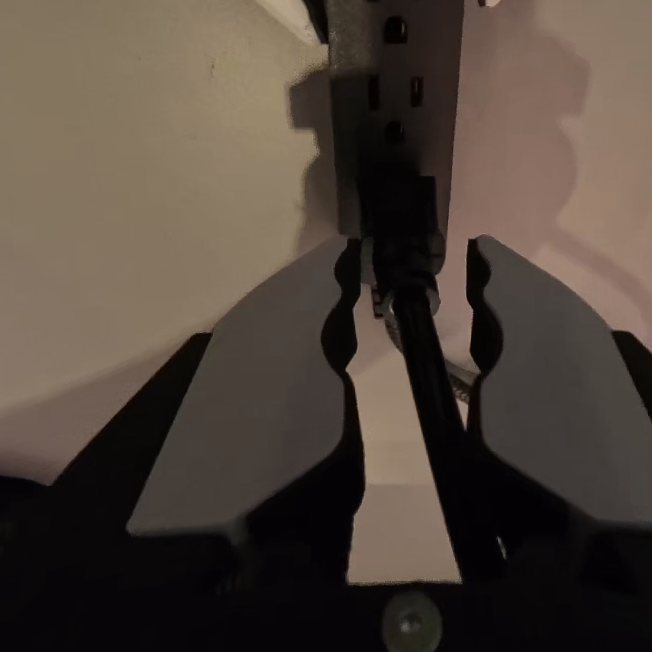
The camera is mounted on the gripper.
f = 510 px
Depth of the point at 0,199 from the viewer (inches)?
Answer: 7.8 inches or so.
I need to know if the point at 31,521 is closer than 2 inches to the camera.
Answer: no
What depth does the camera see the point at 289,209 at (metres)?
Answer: Estimated at 0.195 metres.
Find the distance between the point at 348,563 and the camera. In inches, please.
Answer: It's roughly 13.1 inches from the lens.
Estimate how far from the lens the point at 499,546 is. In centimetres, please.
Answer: Around 8.5 centimetres.
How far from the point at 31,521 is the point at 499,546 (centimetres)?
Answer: Estimated: 6.8 centimetres.
